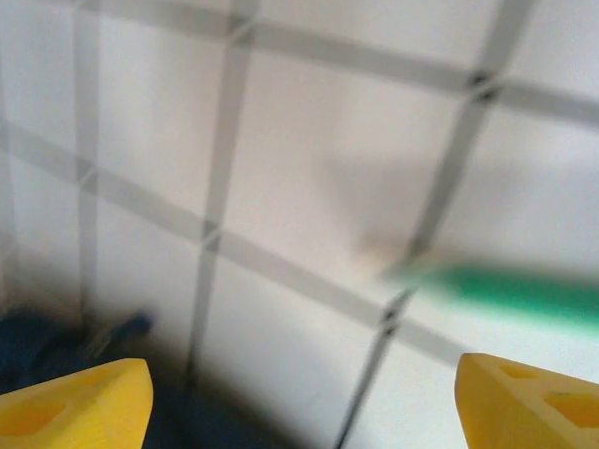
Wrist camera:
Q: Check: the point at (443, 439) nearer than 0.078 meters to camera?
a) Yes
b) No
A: b)
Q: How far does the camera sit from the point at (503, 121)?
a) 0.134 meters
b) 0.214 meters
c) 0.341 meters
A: a)
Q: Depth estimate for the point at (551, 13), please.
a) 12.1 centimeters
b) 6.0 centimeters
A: a)
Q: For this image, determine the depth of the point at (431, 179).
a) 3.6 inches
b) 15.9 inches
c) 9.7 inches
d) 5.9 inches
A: d)
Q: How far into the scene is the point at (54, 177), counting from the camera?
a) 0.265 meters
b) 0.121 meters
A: a)
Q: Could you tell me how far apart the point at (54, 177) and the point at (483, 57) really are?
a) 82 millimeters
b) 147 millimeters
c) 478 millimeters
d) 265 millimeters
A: d)
